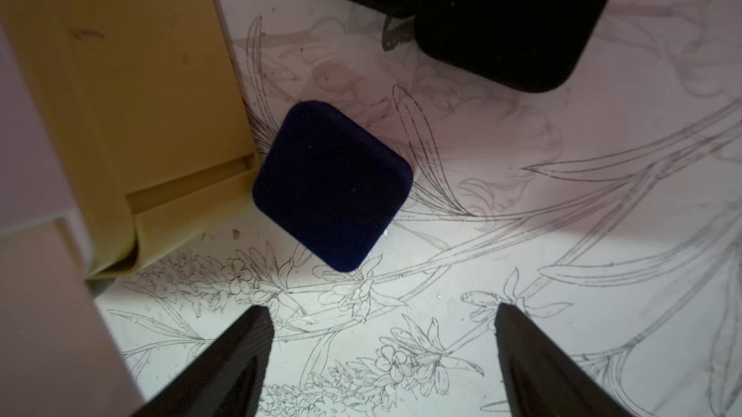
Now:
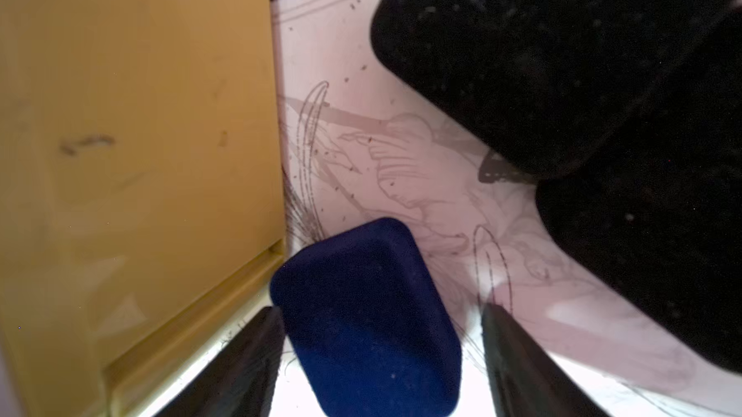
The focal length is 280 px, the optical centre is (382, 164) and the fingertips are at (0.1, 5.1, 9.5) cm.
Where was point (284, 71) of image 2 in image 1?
[227, 19]
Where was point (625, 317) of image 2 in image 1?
[507, 114]
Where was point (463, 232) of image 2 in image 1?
[385, 96]
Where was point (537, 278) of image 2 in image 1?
[443, 110]
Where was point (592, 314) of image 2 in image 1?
[487, 121]
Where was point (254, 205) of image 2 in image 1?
[222, 118]
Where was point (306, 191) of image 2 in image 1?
[266, 112]
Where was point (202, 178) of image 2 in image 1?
[174, 84]
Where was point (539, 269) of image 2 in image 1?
[443, 103]
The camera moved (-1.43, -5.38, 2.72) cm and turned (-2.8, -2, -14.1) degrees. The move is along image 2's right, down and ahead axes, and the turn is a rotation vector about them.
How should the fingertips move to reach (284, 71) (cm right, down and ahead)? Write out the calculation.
In image 1: (227, 19)
Lens distortion: small
Without the rotation = (227, 19) rotated by (2.8, 2, 14.1) degrees = (277, -29)
Shift in y = -29 - 71 = -100 px
Pixels from centre = -29 - 164 = -193 px
Depth = (focal length × move down - pixels from centre × move ahead) / shift = (280 × (-5.38) - (-193) × 2.72) / (-100) = (-1506.4 - (-524.96)) / (-100) = -981.44 / (-100) = 9.8 cm
Right of the camera ≈ -3.4 cm
Down from the camera ≈ -3.0 cm
From the fingertips = (right, down, depth) - fingertips = (-3.4, -3.0, 9.8) - (0.1, 5.1, 9.5) = (-3.5, -8.1, 0.3) cm
If I closed now, would that point be between the fingertips? no
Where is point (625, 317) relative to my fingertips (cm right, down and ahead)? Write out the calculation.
In image 1: (507, 114)
Lens distortion: small
Without the rotation = (507, 114) rotated by (2.8, 2, 14.1) degrees = (530, 133)
Shift in y = 133 - 317 = -184 px
Pixels from centre = 133 - 164 = -31 px
Depth = (focal length × move down - pixels from centre × move ahead) / shift = (280 × (-5.38) - (-31) × 2.72) / (-184) = (-1506.4 - (-84.32)) / (-184) = -1422.08 / (-184) = 7.7 cm
Right of the camera ≈ 6.7 cm
Down from the camera ≈ 4.0 cm
From the fingertips = (right, down, depth) - fingertips = (6.7, 4.0, 7.7) - (0.1, 5.1, 9.5) = (6.6, -1.1, -1.8) cm
If I closed now, would that point be between the fingertips? no
